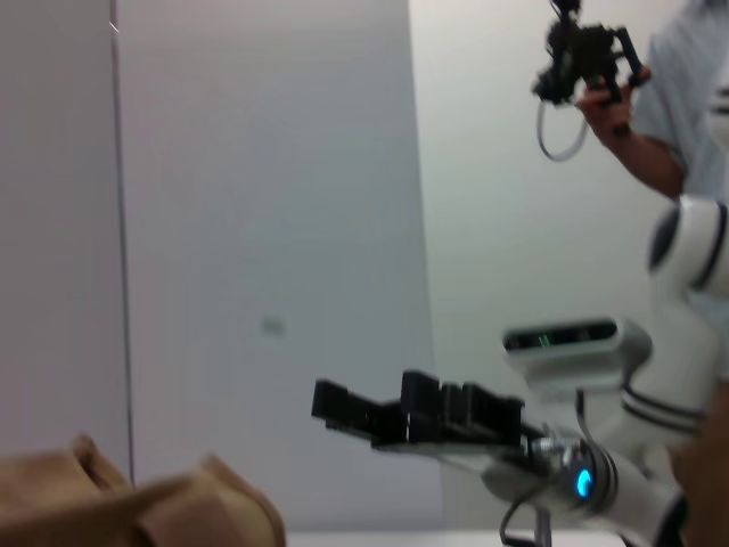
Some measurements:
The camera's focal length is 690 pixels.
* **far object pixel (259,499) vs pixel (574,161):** pixel (574,161)
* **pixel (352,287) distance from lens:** 889 mm
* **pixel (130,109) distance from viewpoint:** 925 mm
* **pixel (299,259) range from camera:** 897 mm
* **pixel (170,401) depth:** 925 mm
